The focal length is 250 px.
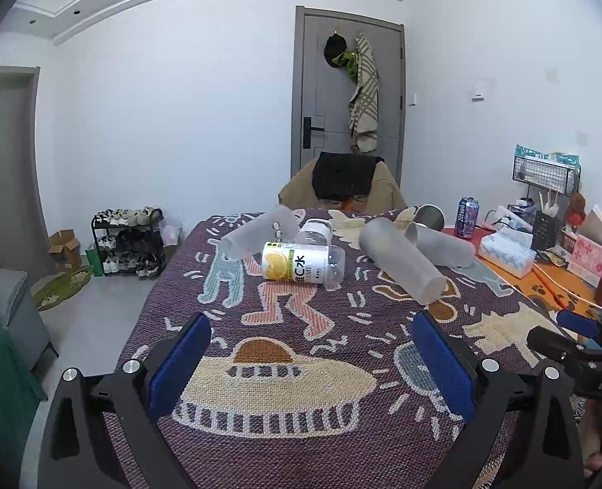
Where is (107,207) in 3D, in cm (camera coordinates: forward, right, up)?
(169.1, -166.7, 31.2)

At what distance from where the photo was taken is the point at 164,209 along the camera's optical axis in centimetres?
179.8

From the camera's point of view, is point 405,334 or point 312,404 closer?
point 312,404

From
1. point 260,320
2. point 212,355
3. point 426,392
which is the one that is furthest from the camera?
point 260,320

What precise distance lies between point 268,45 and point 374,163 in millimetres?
1273

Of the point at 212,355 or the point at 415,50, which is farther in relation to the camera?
the point at 415,50

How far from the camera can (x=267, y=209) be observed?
1.923 metres

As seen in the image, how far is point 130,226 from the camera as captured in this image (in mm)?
1579

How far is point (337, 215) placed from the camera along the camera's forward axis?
68.0cm

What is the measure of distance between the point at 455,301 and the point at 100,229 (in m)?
2.324

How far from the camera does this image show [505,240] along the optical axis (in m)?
0.463

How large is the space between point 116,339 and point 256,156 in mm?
1578

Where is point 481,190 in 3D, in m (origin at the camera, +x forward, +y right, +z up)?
(1.056, 0.938, 0.284)

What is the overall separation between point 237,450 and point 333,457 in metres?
0.083

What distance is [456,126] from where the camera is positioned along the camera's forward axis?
1162 mm

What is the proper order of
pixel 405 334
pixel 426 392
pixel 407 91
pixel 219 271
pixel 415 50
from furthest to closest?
pixel 407 91, pixel 415 50, pixel 219 271, pixel 405 334, pixel 426 392

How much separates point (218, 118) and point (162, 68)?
2.181 ft

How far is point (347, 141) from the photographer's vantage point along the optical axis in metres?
1.782

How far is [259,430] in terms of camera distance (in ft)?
0.603

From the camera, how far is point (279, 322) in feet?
1.088

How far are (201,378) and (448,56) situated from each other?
6.053 feet

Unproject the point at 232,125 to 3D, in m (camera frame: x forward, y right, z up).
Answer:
(1.636, -0.498, 0.857)

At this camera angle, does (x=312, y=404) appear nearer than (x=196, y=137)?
Yes
